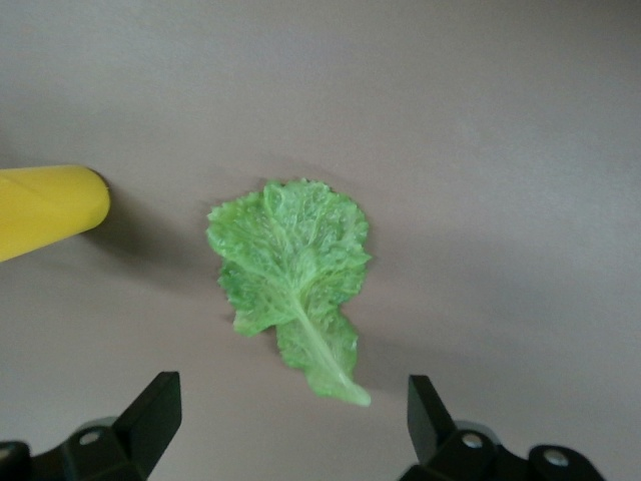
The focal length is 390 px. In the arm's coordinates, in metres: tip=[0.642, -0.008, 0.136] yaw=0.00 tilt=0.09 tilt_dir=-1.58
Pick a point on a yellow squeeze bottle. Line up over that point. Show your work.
Yellow squeeze bottle: at (50, 204)
Going straight down, the gripper lands at: (306, 291)
Offset right in the image ~ -0.143 m
Offset up in the image ~ 0.069 m
Image right, in the arm's axes = (cos(yaw), sin(yaw)) = (cos(0.00), sin(0.00)) = (1.000, 0.000)
Image up, in the arm's axes = (-sin(yaw), cos(yaw)) = (0.000, 1.000)
Move = offset right * image right + offset up * image up = -0.143 * (1.000, 0.000) + 0.069 * (0.000, 1.000) = (-0.143, 0.069) m
New position = tip + move = (0.642, -0.008) + (-0.143, 0.069) = (0.499, 0.061) m
Distance to move = sqrt((-0.143)**2 + 0.069**2) = 0.159 m
Lined up to begin with (within 0.02 m)? 0.159 >= 0.02, so no
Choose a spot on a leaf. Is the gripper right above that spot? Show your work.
Leaf: at (287, 241)
Going straight down, the gripper lands at: (306, 291)
Offset right in the image ~ -0.013 m
Offset up in the image ~ 0.037 m
Image right, in the arm's axes = (cos(yaw), sin(yaw)) = (cos(0.00), sin(0.00)) = (1.000, 0.000)
Image up, in the arm's axes = (-sin(yaw), cos(yaw)) = (0.000, 1.000)
Move = offset right * image right + offset up * image up = -0.013 * (1.000, 0.000) + 0.037 * (0.000, 1.000) = (-0.013, 0.037) m
New position = tip + move = (0.642, -0.008) + (-0.013, 0.037) = (0.629, 0.029) m
Distance to move = sqrt((-0.013)**2 + 0.037**2) = 0.039 m
Lined up (within 0.02 m)? 0.039 >= 0.02, so no
